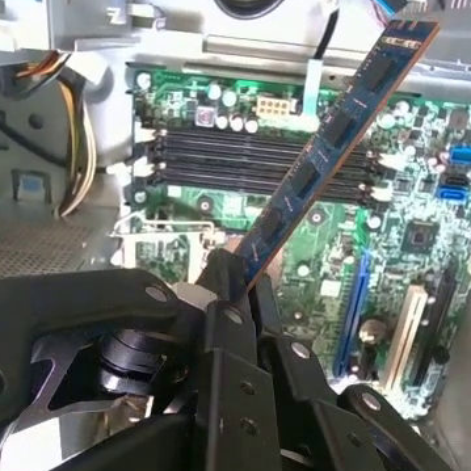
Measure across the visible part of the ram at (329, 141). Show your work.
Physical size ≈ 7.8 cm
Edge pixels: (244, 259), (417, 21)
Size in pixels = √((417 - 244)² + (259 - 21)²) = 294 px
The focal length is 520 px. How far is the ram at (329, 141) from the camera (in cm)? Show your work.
Depth = focal length × physical size / size in pixels = 520 × 7.8 / 294 = 13.8 cm
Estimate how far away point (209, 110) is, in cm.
31.3
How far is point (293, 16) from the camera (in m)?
0.307
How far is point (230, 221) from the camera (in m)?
0.352
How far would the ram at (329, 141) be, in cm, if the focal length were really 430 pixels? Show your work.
Depth = focal length × physical size / size in pixels = 430 × 7.8 / 294 = 11.4 cm
